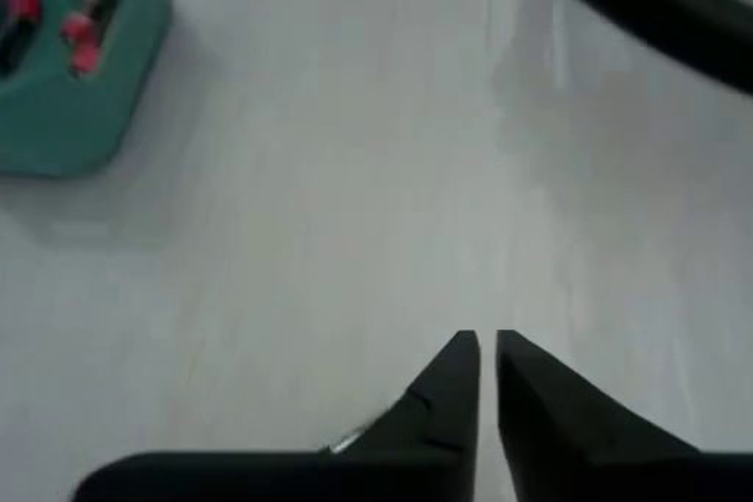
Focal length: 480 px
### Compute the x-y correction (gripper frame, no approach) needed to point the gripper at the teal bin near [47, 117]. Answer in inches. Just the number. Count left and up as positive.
(6.7, 1.9)

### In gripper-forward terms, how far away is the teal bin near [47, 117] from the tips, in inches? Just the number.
4.1

